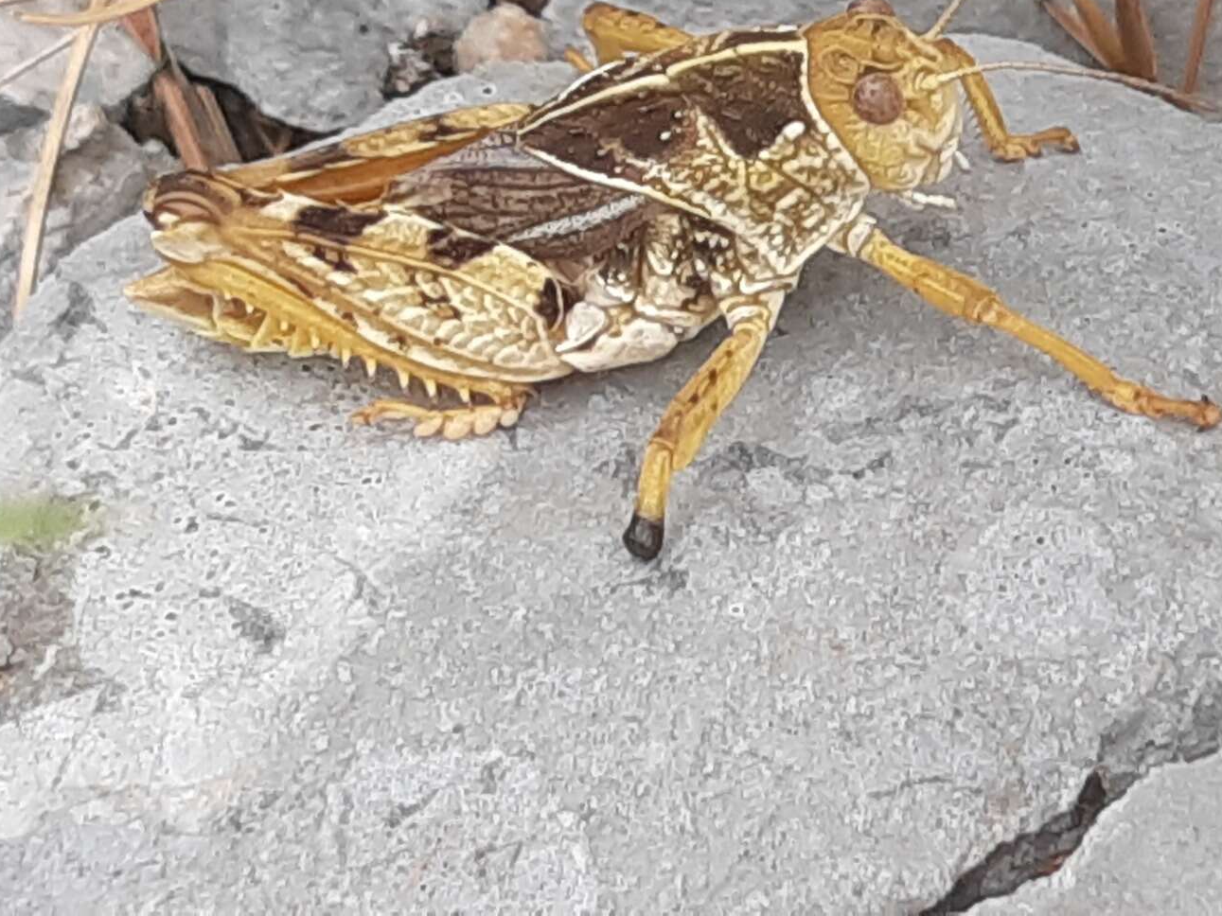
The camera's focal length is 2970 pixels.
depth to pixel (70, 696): 125 millimetres
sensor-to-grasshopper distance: 134 millimetres
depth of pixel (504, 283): 133 millimetres
